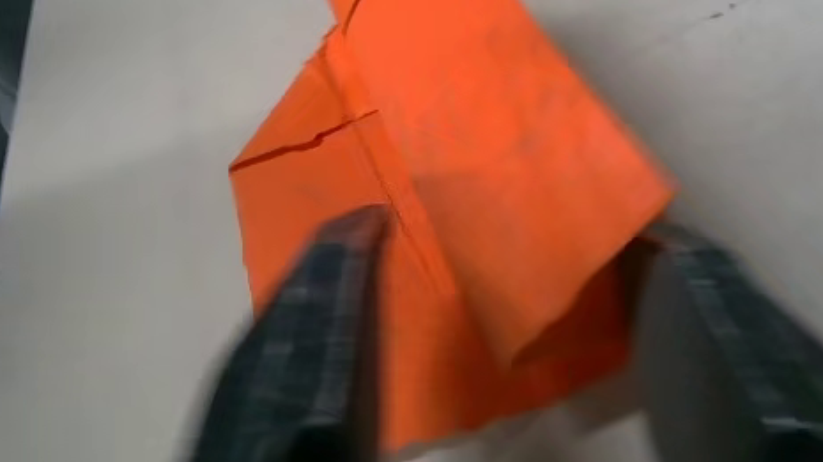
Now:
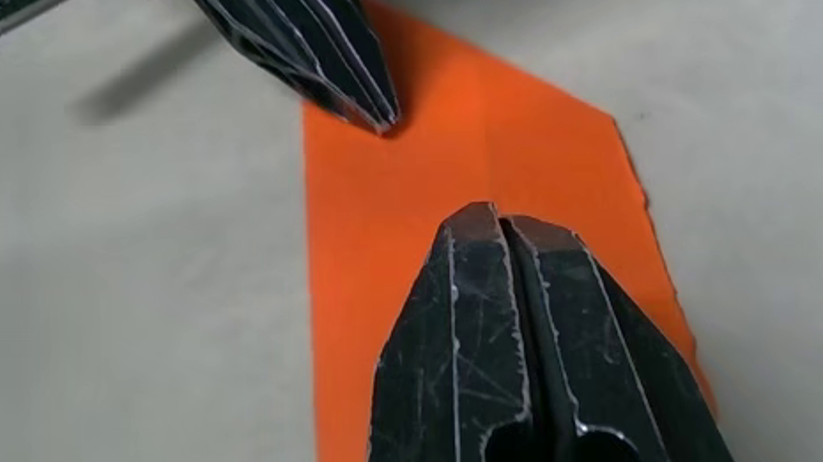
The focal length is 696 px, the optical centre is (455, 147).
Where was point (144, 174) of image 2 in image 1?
[278, 76]
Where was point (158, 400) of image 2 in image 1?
hidden
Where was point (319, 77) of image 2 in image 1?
moved
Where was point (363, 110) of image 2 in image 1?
moved
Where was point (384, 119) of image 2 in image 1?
moved
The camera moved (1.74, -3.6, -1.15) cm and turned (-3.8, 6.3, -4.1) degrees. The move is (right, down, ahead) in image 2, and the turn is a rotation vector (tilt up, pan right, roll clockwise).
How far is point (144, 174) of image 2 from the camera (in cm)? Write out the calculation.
Same point in image 1: (278, 76)
Lens distortion: small
Without the rotation = (278, 76) rotated by (3.8, -6.3, 4.1) degrees = (199, 10)
Parallax in y = 10 - 174 = -164 px
Pixels from centre = 10 - 147 = -137 px
Depth = (focal length × move down - pixels from centre × move ahead) / parallax = (696 × (-3.6) - (-137) × (-1.15)) / (-164) = (-2505.6 - 157.55) / (-164) = -2663.15 / (-164) = 16.2 cm
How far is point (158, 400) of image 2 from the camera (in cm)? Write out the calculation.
Same point in image 1: hidden, so can't triangulate
Depth by eye ≈ 13.0 cm
